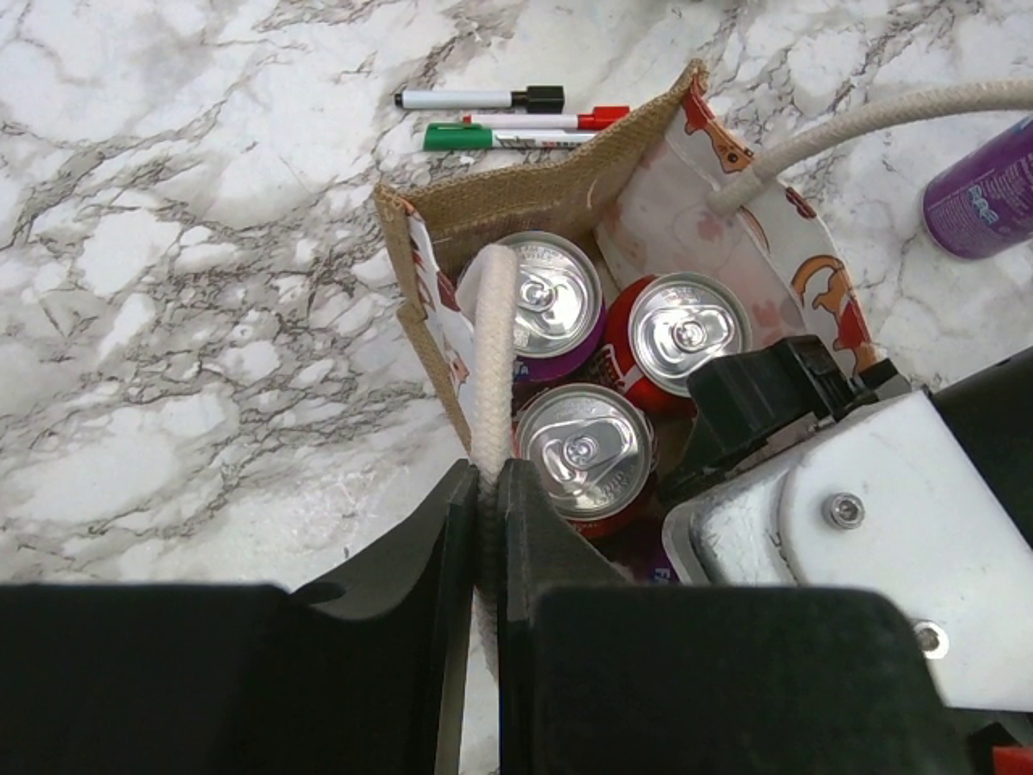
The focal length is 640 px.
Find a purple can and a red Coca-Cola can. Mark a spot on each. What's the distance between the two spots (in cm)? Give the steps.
Purple can: pixel (560, 310), depth ≈ 25.7 cm
Red Coca-Cola can: pixel (675, 322), depth ≈ 26.2 cm
Difference across the image ≈ 4.8 cm
Depth difference = 26.2 - 25.7 = 0.5 cm
Distance = √(difference across the image² + depth difference²) = √(4.8² + 0.5²) = 4.8 cm
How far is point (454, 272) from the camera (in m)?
0.273
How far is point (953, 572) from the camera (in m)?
0.094
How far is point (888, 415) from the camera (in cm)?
10.1
